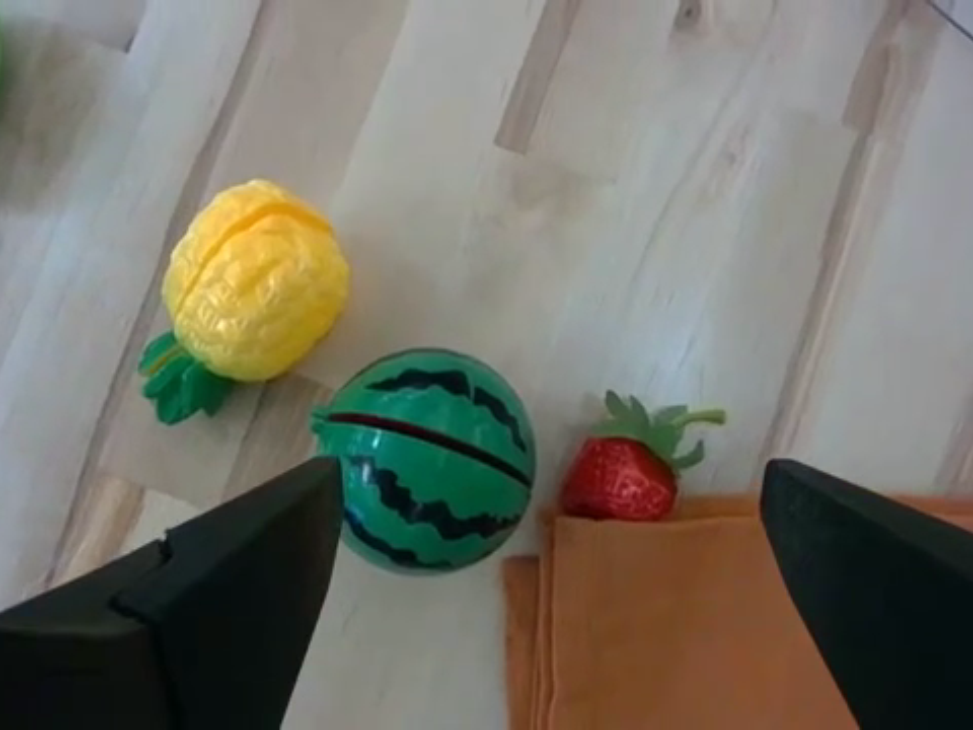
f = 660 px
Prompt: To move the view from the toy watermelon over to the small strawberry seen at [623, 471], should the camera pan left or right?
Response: right

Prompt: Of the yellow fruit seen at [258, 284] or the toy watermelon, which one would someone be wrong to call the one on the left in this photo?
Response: the toy watermelon

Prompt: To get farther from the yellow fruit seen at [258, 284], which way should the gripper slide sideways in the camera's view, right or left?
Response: right

